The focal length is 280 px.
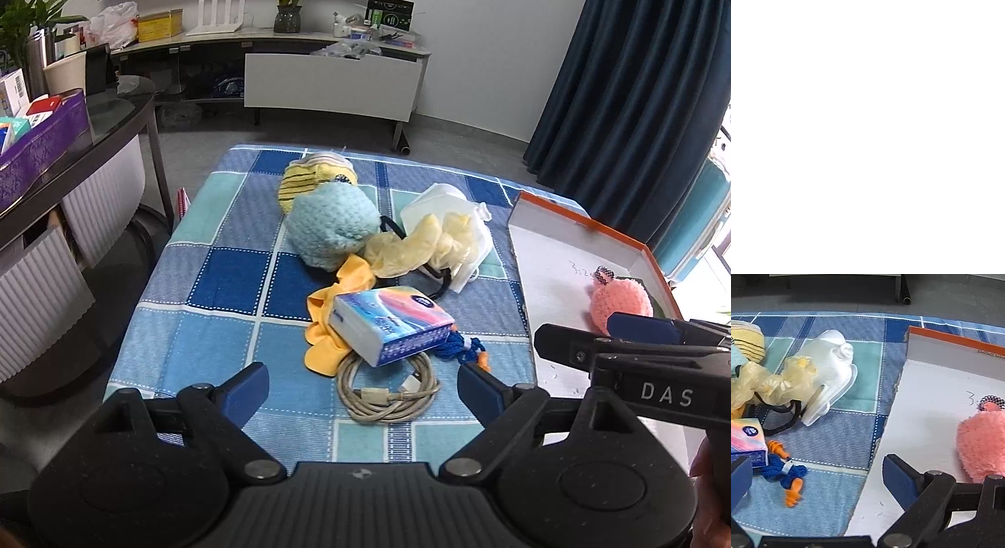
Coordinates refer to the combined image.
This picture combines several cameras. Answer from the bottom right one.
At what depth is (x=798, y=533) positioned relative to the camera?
0.676 feet

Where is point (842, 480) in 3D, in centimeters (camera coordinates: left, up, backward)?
(2.1, -6.2, -24.4)

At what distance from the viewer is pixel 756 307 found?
4.204 feet

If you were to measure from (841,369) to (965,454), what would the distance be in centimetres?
14.8

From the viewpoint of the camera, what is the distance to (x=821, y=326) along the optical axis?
424 millimetres

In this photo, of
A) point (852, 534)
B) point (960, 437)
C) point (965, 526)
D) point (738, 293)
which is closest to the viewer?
point (965, 526)

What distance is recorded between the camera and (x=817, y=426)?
0.285m

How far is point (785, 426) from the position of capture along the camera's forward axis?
0.271 m

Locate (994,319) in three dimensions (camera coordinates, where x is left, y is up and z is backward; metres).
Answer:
(-0.668, 0.443, -1.271)

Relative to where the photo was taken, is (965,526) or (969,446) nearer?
(965,526)

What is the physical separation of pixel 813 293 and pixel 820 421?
126.7cm

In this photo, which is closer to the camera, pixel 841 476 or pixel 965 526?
pixel 965 526

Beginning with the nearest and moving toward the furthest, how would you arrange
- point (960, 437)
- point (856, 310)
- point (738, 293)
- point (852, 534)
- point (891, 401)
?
point (852, 534), point (960, 437), point (891, 401), point (856, 310), point (738, 293)

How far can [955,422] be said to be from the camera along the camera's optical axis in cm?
28.9

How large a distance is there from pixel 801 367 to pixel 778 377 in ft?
0.077

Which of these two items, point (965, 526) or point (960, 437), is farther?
point (960, 437)

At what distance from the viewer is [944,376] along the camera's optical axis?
339mm

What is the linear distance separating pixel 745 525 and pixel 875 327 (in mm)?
334

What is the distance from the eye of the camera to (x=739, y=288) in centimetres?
139.3

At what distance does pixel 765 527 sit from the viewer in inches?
8.15

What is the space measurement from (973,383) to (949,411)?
0.063 meters

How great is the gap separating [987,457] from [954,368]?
173 mm

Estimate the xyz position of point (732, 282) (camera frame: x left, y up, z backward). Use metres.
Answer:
(0.761, 0.747, -1.355)
